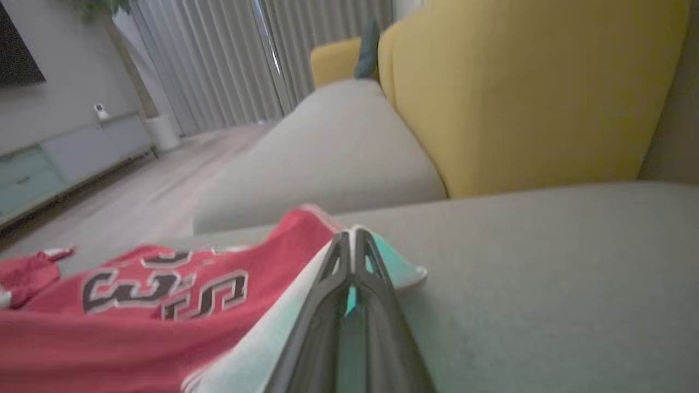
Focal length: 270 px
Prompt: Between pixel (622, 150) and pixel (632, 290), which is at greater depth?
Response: Pixel (622, 150).

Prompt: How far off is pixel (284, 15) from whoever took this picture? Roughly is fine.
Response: ~2.98 metres.

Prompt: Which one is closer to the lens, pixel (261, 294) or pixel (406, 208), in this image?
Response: Pixel (261, 294).

